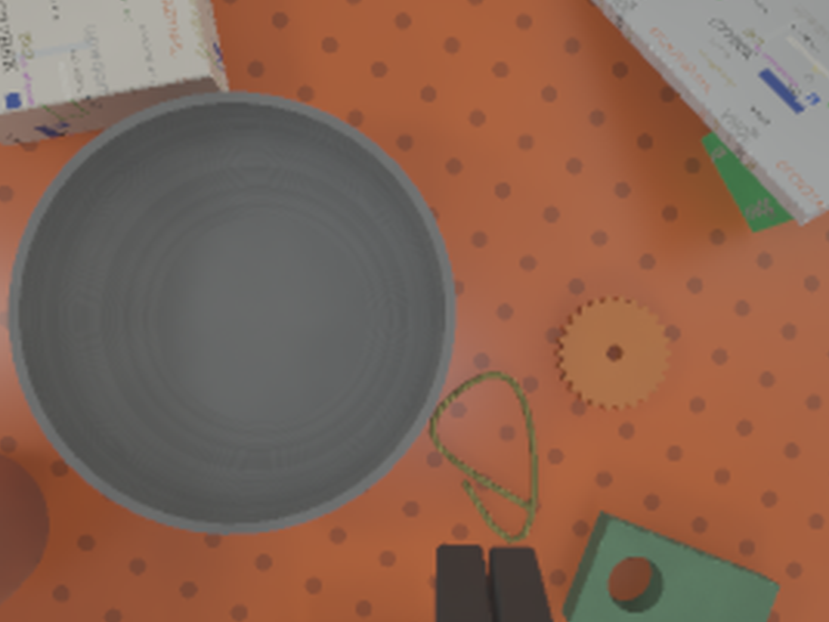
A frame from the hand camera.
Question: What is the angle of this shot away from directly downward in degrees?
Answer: 4

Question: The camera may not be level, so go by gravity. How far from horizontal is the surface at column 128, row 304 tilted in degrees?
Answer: 33

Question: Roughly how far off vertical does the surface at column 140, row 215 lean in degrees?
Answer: 48

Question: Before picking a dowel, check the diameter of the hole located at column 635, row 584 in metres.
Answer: 0.023

